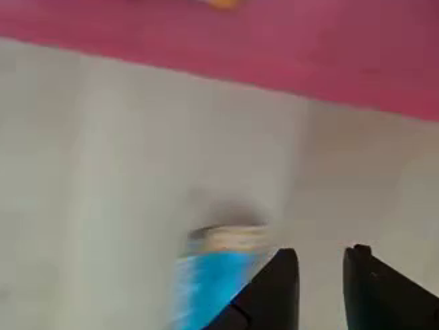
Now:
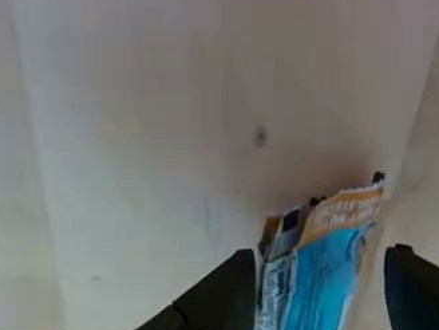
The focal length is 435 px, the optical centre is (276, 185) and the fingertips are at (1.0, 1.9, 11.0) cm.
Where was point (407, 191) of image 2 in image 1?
[284, 228]
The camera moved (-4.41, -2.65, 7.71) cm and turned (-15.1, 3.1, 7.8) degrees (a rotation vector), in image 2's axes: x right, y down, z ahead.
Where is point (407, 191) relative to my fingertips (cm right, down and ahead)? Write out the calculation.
Match in image 1: (284, 228)
Lens distortion: small
With the camera's turn undone = (284, 228) rotated by (15.1, -3.1, -7.8) degrees = (258, 113)
Shift in x = 258 − 407 = -149 px
Pixels from centre = 258 − 276 = -18 px
Depth = (focal length × move right − pixels from centre × move ahead) ÷ shift = (435 × (-4.41) − (-18) × 7.71) ÷ (-149) = (-1918.35 − (-138.78)) ÷ (-149) = -1779.57 ÷ (-149) = 11.9 cm
Right of the camera = (x − centre x) × depth ÷ focal length = (407 − 276) × 11.9 ÷ 435 = 3.6 cm
Down from the camera = (y − centre y) × depth ÷ focal length = (191 − 185) × 11.9 ÷ 435 = 0.2 cm
Offset = (right, down, depth) − fingertips = (3.6, 0.2, 11.9) − (1.0, 1.9, 11.0) = (2.6, -1.7, 0.9) cm
Between the fingers? maybe
